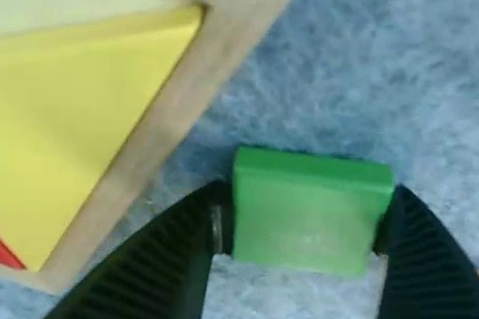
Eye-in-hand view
A gripper closing on the green square needs an opening of about 32 mm.
The camera sees the green square at a depth of 104 mm.
